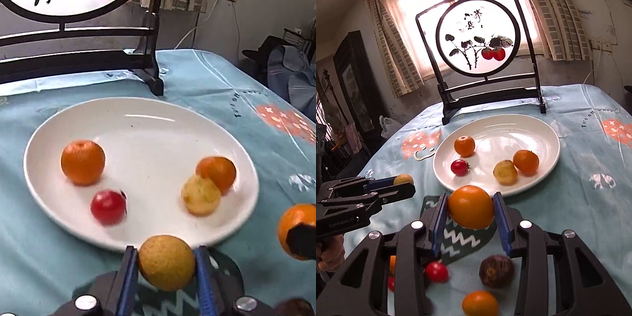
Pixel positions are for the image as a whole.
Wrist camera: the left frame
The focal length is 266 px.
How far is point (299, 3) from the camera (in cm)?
113.1
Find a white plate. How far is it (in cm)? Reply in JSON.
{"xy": [148, 119], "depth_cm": 37.3}
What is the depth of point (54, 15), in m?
0.351
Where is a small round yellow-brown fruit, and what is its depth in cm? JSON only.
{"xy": [166, 268], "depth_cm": 10.8}
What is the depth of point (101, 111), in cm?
35.0
